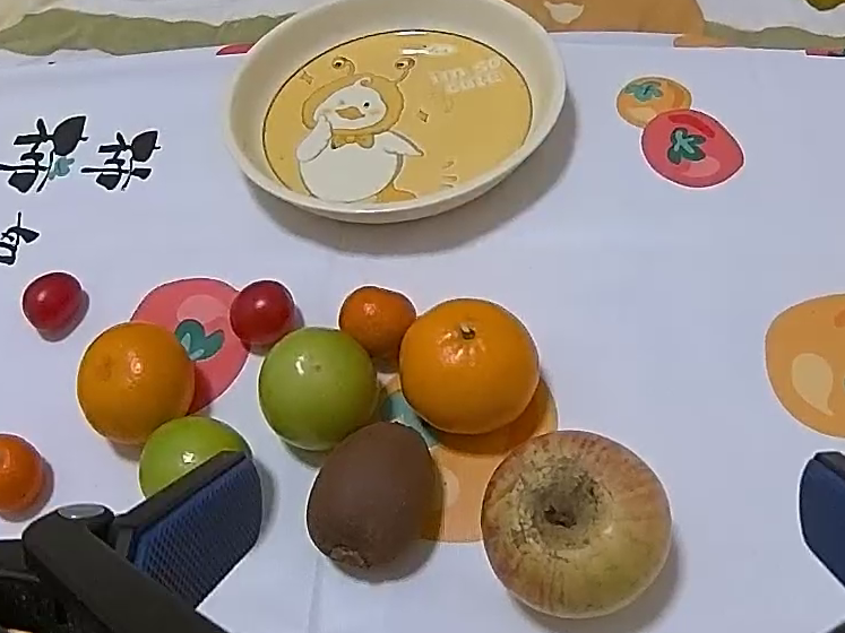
The breadth of the apple at (318, 383) is about five centimetres.
The depth of the apple at (318, 383) is thirty-four centimetres.
